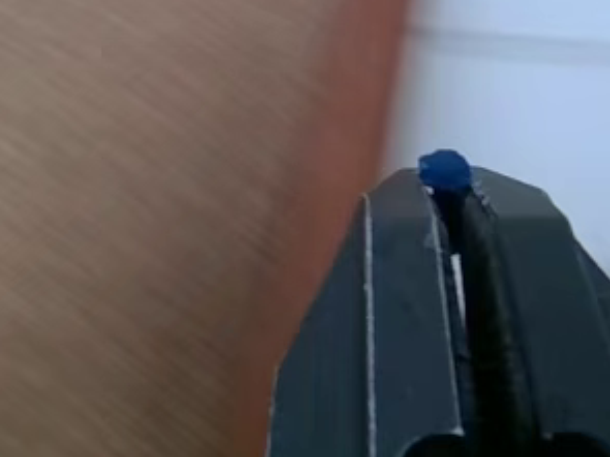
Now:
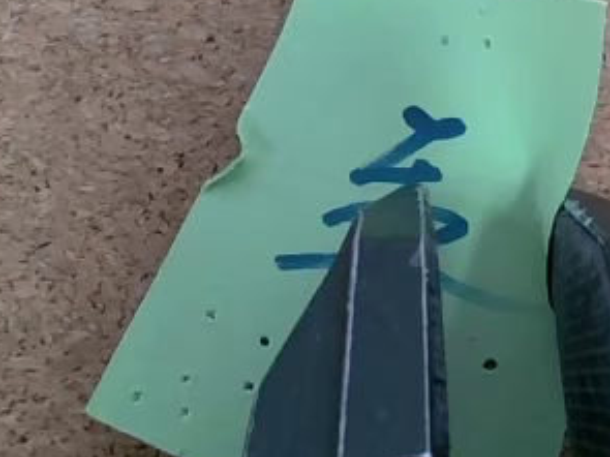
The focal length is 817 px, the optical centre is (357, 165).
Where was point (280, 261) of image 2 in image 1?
out of view
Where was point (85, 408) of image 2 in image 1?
out of view
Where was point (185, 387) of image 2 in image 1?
out of view
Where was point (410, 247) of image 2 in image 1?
on the gripper
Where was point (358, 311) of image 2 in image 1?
on the gripper
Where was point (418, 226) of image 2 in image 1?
on the gripper
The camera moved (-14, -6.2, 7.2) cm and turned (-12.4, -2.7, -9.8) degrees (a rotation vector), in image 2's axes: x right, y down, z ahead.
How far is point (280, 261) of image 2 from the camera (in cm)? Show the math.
In image 1: out of view, so can't triangulate
Depth ≈ 10.0 cm
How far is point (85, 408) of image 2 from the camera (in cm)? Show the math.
In image 1: out of view, so can't triangulate
Depth ≈ 9.4 cm
